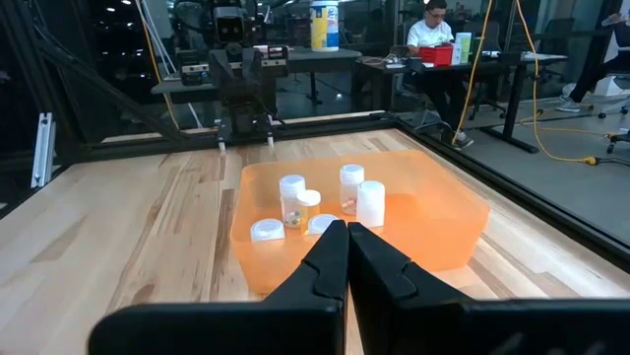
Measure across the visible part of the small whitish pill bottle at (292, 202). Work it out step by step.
True span ≈ 6.8 cm
Endpoints: (292, 175), (292, 227)
Span in pixels = 227 − 175 = 52 px
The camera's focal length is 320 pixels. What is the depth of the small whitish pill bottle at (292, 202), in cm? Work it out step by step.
Distance = focal length × true span ÷ span in pixels = 320 × 6.8 ÷ 52 = 41.8 cm
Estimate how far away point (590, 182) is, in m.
2.31
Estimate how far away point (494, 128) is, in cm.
339.9
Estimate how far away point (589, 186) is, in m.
2.25
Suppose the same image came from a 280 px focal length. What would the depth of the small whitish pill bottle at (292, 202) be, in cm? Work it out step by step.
Distance = focal length × true span ÷ span in pixels = 280 × 6.8 ÷ 52 = 36.6 cm
